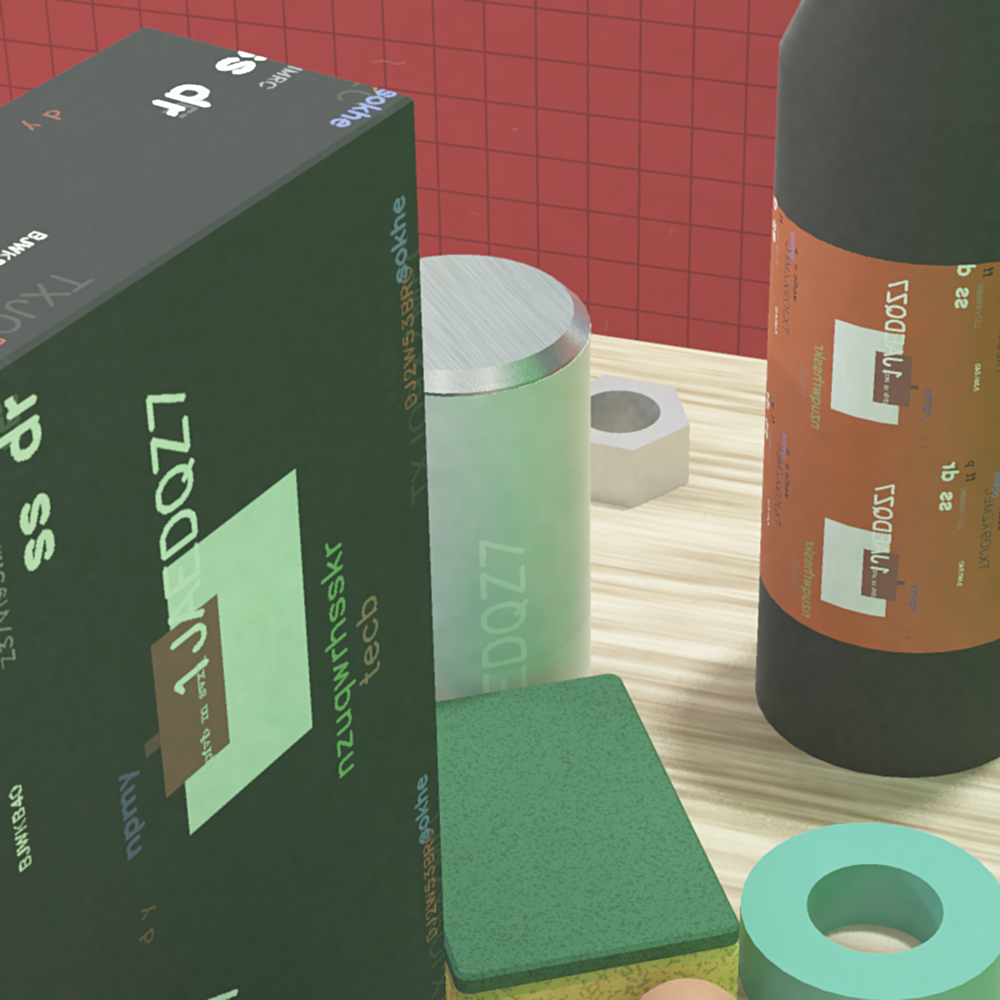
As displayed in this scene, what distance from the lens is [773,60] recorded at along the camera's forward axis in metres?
1.094

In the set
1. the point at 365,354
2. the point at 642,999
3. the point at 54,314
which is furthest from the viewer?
the point at 642,999

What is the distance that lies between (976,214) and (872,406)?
2.23 inches

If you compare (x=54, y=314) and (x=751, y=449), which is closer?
(x=54, y=314)

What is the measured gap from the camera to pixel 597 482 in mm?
864

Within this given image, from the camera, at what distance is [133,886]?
0.450m

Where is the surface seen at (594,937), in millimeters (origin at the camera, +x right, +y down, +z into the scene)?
(21, 99, 659)

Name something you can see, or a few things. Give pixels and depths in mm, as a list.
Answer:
- nut (636, 441): 857 mm

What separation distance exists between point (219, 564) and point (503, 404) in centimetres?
25.7

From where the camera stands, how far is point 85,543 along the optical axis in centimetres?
41.3

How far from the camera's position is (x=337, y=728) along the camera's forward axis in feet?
1.606

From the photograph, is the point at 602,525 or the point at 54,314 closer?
the point at 54,314

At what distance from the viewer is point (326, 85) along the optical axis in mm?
457

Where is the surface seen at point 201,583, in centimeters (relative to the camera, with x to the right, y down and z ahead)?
(-4.5, 1.3, 44.1)

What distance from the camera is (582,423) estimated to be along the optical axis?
0.721 m

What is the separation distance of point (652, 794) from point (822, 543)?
0.257 ft

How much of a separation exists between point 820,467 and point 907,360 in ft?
0.136

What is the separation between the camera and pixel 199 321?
0.421 metres
